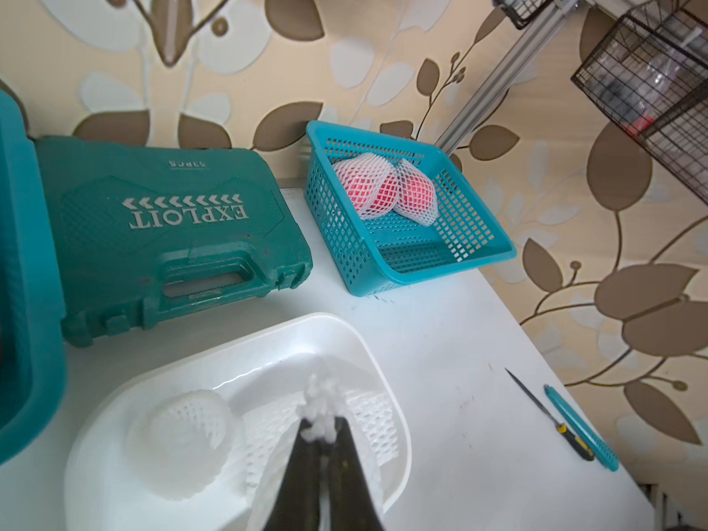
Of point x=508, y=93 and point x=360, y=262, which lies nearer to the camera?
A) point x=508, y=93
B) point x=360, y=262
B) point x=360, y=262
Of point x=551, y=119 and point x=92, y=265, which lies nearer to the camera?
A) point x=551, y=119
B) point x=92, y=265
B) point x=92, y=265
Of point x=248, y=133 and point x=518, y=412, which lies nearer to the camera?
A) point x=248, y=133
B) point x=518, y=412
A) point x=248, y=133
What depth would a depth sensor at the camera report for point x=412, y=175?
A) 112.2 cm
B) 55.5 cm
C) 27.4 cm
B) 55.5 cm
Measure point x=551, y=119 to point x=412, y=175, straight line.
A) 17.2 cm
B) 28.5 cm
C) 6.3 cm
D) 10.4 cm
B) 28.5 cm
